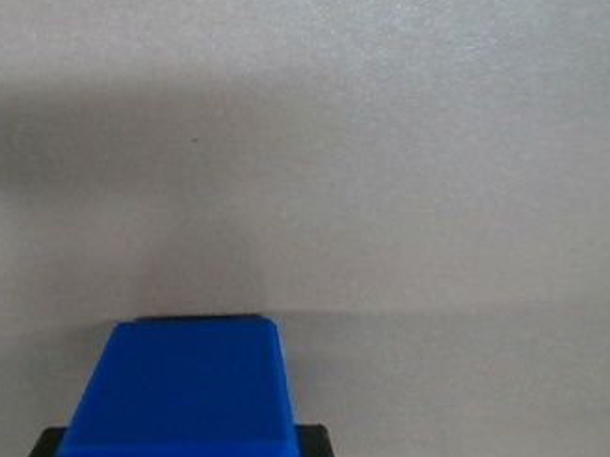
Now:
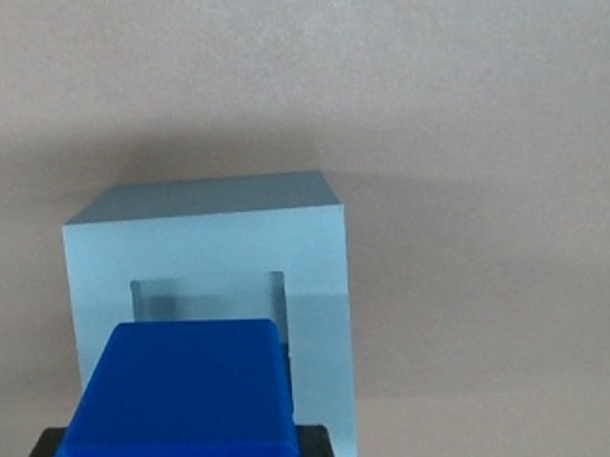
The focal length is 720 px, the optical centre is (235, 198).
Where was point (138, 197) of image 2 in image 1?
out of view
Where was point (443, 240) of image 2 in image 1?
out of view
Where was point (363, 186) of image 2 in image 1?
out of view
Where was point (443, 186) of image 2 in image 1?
out of view
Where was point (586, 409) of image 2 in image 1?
out of view
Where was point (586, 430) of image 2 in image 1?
out of view
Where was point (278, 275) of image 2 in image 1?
out of view
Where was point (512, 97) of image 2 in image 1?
out of view
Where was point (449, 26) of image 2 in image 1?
out of view
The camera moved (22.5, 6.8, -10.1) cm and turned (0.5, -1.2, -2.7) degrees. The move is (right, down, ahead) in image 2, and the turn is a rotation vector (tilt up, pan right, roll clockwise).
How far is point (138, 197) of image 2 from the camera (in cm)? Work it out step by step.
In image 1: out of view, so can't triangulate
Depth by eye: about 27.4 cm
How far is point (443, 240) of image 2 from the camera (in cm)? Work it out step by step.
In image 1: out of view, so can't triangulate
Depth by eye: about 30.7 cm
